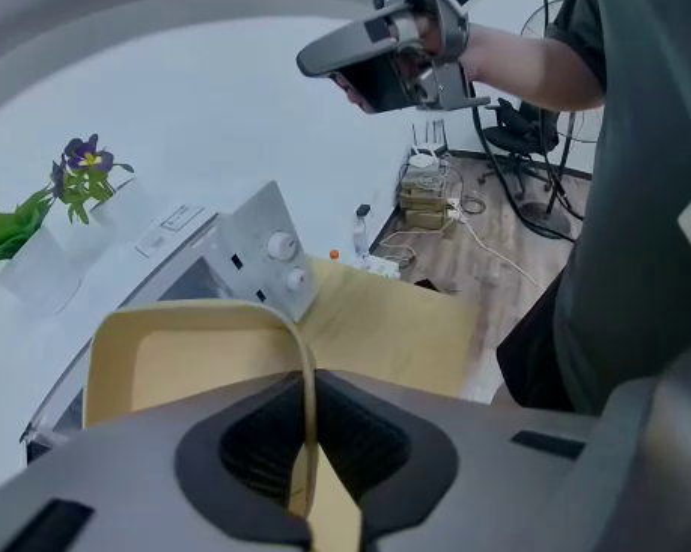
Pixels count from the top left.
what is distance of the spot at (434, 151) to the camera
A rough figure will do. 1.40 meters
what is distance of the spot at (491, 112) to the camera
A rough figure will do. 1.58 meters
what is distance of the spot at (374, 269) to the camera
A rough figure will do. 1.13 meters
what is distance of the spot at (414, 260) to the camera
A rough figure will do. 1.39 meters
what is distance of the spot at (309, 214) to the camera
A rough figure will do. 0.85 meters
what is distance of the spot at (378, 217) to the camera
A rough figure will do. 1.40 meters
